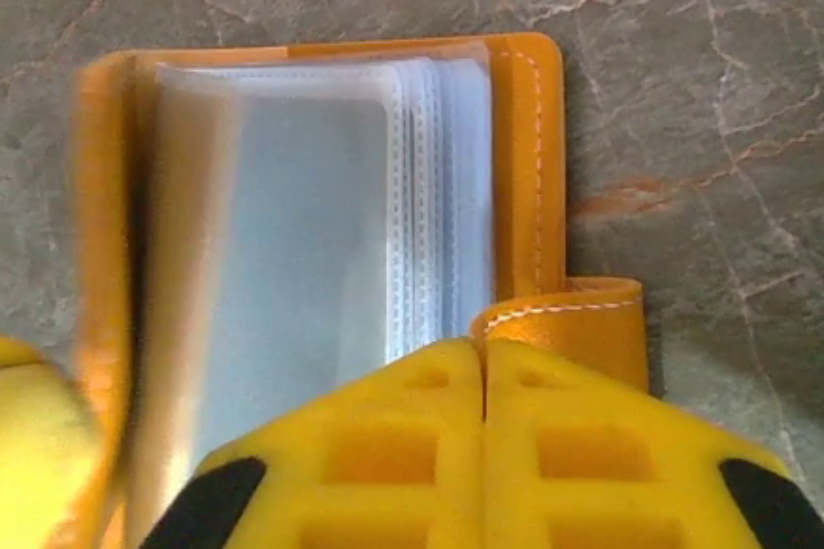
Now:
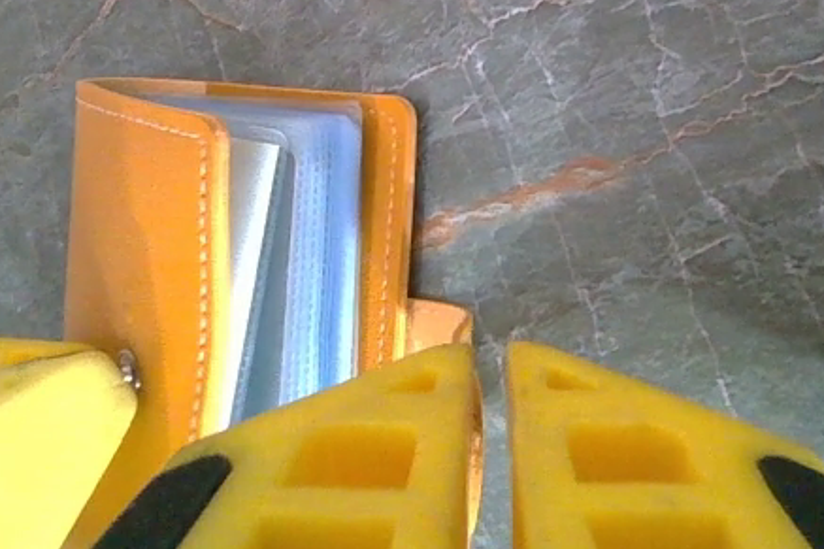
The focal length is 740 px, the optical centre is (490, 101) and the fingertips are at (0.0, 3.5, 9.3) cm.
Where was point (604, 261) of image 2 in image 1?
[653, 292]
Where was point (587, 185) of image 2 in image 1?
[635, 208]
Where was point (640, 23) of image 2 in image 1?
[701, 28]
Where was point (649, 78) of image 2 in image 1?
[710, 90]
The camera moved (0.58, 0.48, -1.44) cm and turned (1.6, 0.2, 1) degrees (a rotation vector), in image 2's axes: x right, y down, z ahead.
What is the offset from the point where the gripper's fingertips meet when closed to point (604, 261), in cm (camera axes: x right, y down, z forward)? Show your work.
Match in image 1: (653, 292)
Lens distortion: small
Corrected for the turn = (653, 292) rotated by (-1.6, -0.2, -1) degrees = (655, 311)
Disparity in x = 655 - 604 = 51 px
Pixels from centre = 655 - 490 = 165 px
Depth = (focal length × move right - pixels from centre × move ahead) / disparity = (740 × 0.58 - 165 × (-1.44)) / 51 = (429.2 - (-237.6)) / 51 = 666.8 / 51 = 13.1 cm
Right of the camera = (x - centre x) × depth / focal length = (604 - 490) × 13.1 / 740 = 2.0 cm
Down from the camera = (y - centre y) × depth / focal length = (261 - 101) × 13.1 / 740 = 2.8 cm
Offset = (right, down, depth) - fingertips = (2.0, 2.8, 13.1) - (0.0, 3.5, 9.3) = (2.0, -0.7, 3.8) cm
Between the fingers? no
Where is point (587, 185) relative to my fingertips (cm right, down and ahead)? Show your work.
Match in image 1: (635, 208)
Lens distortion: small
Corrected for the turn = (635, 208) rotated by (-1.6, -0.2, -1) degrees = (635, 227)
Disparity in x = 635 - 587 = 48 px
Pixels from centre = 635 - 490 = 145 px
Depth = (focal length × move right - pixels from centre × move ahead) / disparity = (740 × 0.58 - 145 × (-1.44)) / 48 = (429.2 - (-208.8)) / 48 = 638 / 48 = 13.3 cm
Right of the camera = (x - centre x) × depth / focal length = (587 - 490) × 13.3 / 740 = 1.7 cm
Down from the camera = (y - centre y) × depth / focal length = (185 - 101) × 13.3 / 740 = 1.5 cm
Offset = (right, down, depth) - fingertips = (1.7, 1.5, 13.3) - (0.0, 3.5, 9.3) = (1.7, -2.0, 4.0) cm
Between the fingers? no
